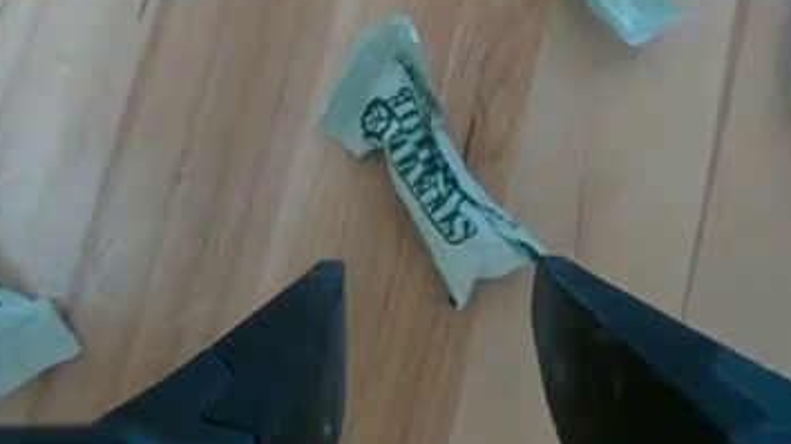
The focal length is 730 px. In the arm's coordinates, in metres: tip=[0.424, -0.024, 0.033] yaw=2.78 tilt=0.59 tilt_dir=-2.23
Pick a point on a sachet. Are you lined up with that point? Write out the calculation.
Sachet: pixel (423, 159)
Spot straight below the gripper: (400, 300)
Gap right in the image ≈ 0.002 m
Gap up in the image ≈ 0.025 m
Image right, in the arm's axes = (cos(yaw), sin(yaw)) = (cos(2.78), sin(2.78)) = (-0.935, 0.354)
Image up, in the arm's axes = (-sin(yaw), cos(yaw)) = (-0.354, -0.935)
Move = gap right · image right + gap up · image up = 0.002 · (-0.935, 0.354) + 0.025 · (-0.354, -0.935) = (-0.011, -0.023) m
New position = tip + move = (0.424, -0.024) + (-0.011, -0.023) = (0.413, -0.047) m
Distance to move = √((-0.011)² + (-0.023)²) = 0.025 m
Lined up (within 0.02 m)? 0.025 ≥ 0.02, so no
